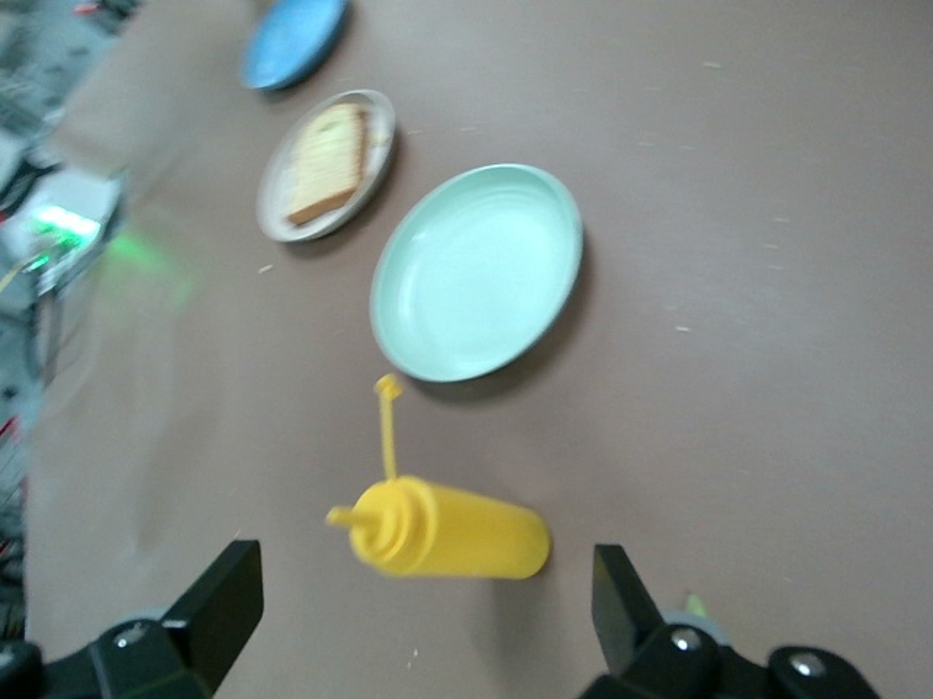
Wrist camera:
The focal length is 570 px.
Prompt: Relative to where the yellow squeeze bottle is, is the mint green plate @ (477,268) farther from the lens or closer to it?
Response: farther

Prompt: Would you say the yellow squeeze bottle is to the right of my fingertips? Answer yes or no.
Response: no

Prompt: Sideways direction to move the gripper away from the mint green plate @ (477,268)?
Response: left

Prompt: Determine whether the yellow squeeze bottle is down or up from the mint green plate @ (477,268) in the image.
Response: down

